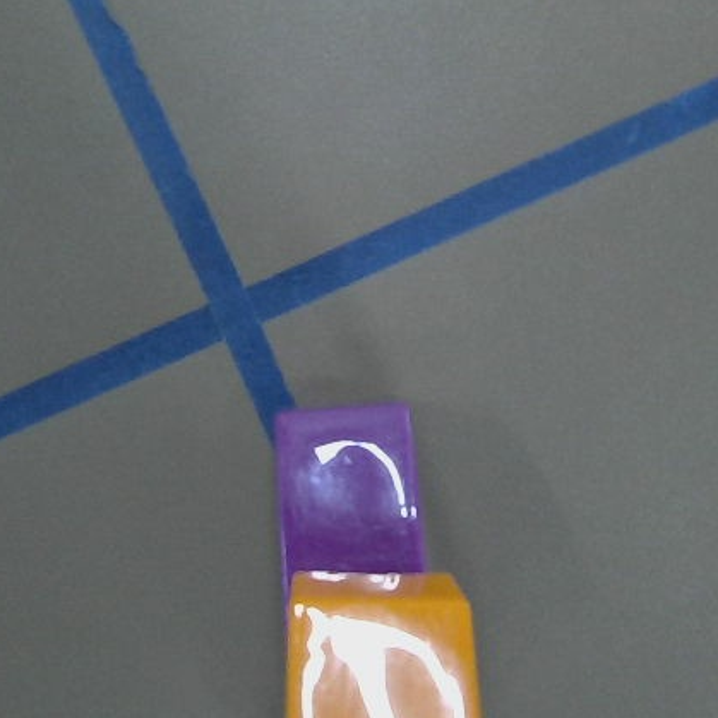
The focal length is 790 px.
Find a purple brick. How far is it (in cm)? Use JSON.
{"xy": [348, 484], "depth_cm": 17.7}
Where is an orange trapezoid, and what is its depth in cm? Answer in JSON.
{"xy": [379, 688], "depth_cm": 13.6}
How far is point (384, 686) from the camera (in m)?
0.136
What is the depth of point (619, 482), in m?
0.200
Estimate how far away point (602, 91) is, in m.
0.199
